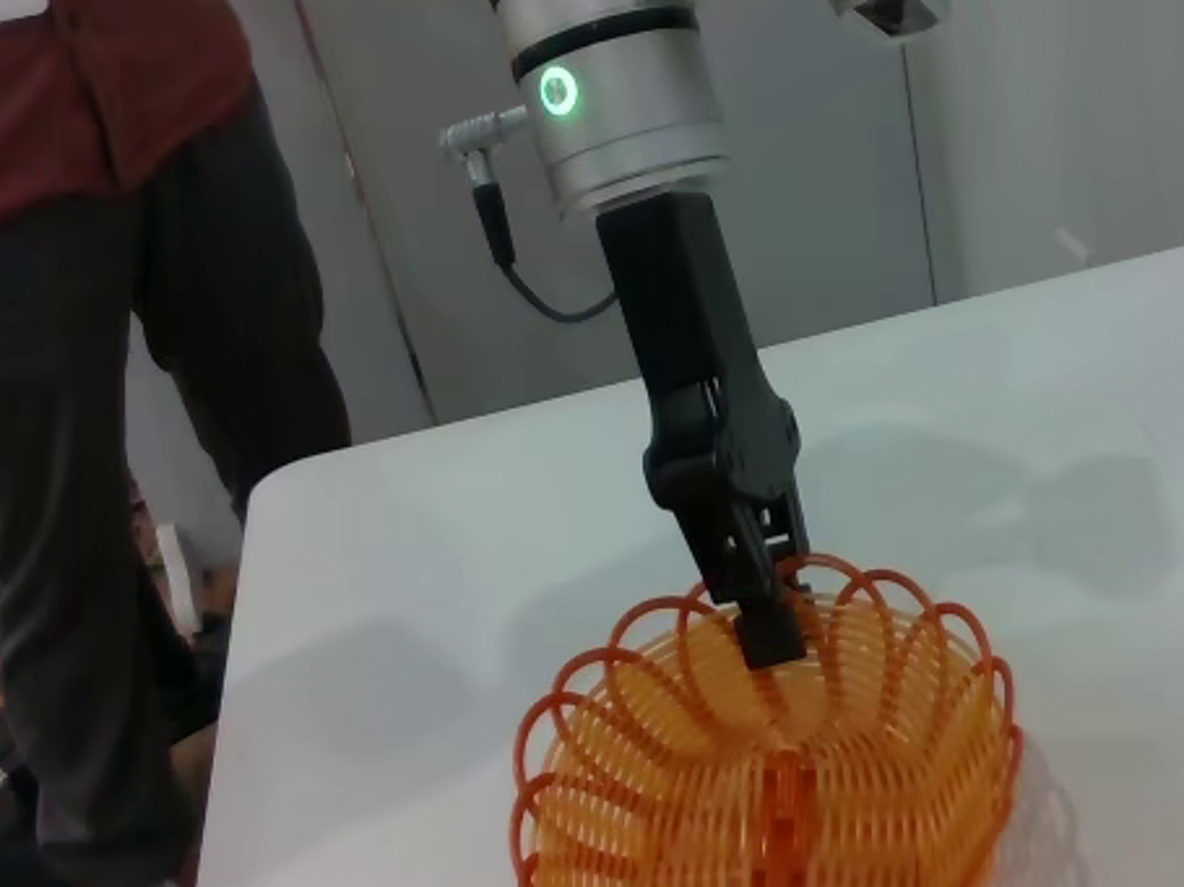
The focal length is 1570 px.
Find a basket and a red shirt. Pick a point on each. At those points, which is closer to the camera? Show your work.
Basket: at (750, 849), depth ~ 43.6 cm
Red shirt: at (84, 94), depth ~ 121.8 cm
Compare the depths: 43.6 < 121.8
Closer to the camera: basket
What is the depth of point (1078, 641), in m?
0.556
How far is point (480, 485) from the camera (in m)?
0.721
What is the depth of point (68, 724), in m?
1.406
